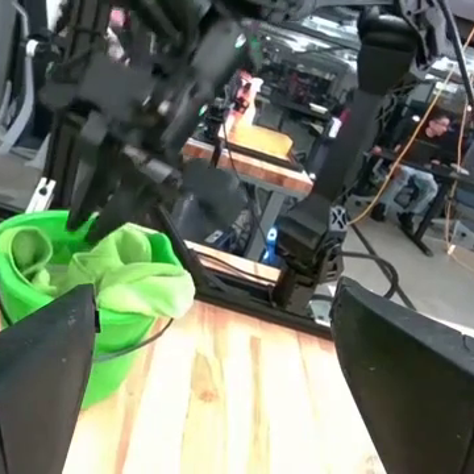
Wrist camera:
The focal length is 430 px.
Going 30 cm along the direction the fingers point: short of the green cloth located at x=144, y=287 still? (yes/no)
No

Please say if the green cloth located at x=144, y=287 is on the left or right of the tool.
left

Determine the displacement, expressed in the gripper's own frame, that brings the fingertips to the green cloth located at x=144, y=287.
3.8 cm to the left, 9.1 cm down, 18.4 cm forward

